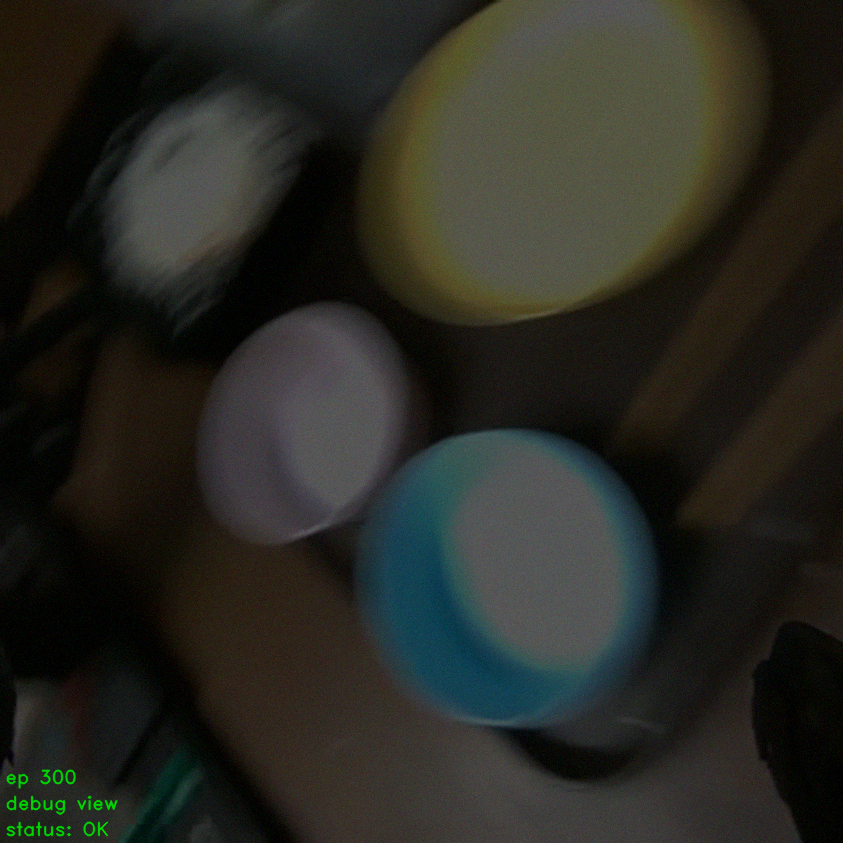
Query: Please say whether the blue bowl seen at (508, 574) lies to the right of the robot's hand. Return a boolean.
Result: True
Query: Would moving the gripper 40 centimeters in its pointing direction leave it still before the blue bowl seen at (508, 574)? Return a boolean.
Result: False
